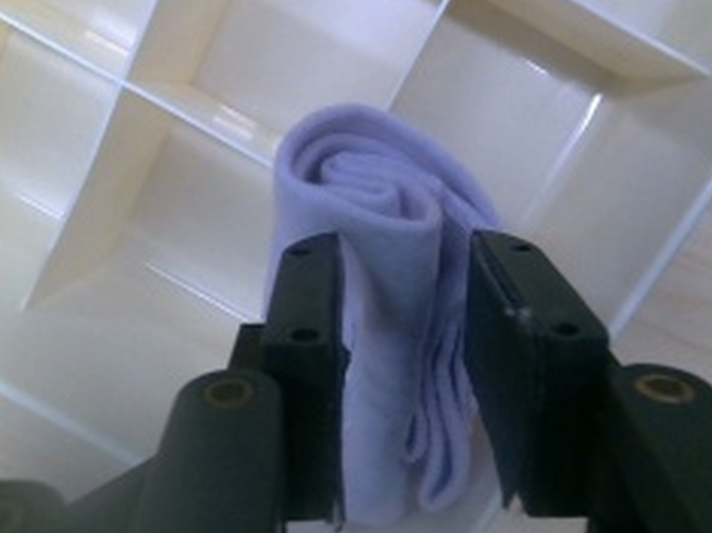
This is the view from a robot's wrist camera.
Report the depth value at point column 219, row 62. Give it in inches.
7.5 inches
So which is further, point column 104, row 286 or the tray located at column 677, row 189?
Point column 104, row 286
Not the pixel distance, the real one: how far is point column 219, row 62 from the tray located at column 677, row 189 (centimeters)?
12.9 centimeters
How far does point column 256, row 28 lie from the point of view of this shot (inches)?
7.4 inches
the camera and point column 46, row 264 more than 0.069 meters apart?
Yep
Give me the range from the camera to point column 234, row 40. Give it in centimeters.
18.9 centimeters
